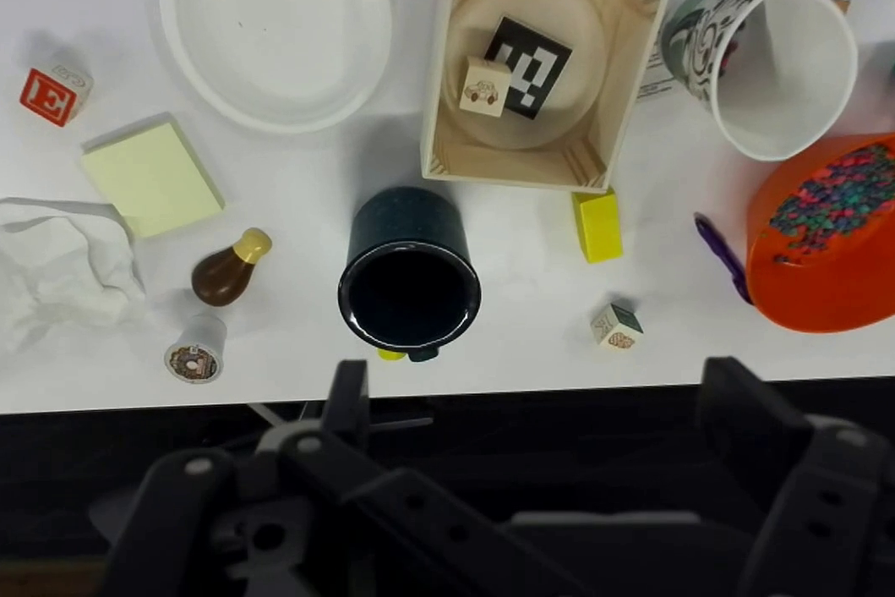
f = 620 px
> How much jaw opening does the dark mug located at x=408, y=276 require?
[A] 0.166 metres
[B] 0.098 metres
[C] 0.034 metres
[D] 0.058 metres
B
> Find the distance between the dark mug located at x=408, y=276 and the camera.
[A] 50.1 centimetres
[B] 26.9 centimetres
A
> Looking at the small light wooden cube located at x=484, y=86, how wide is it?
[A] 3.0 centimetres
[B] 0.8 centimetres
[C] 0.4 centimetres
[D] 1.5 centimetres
A
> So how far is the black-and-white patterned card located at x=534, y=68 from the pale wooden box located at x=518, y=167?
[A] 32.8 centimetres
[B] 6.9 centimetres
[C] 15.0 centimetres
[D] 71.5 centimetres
B
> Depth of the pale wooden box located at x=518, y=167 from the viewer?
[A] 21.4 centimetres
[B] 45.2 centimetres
B
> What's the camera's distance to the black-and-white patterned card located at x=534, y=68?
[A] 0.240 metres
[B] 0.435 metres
B
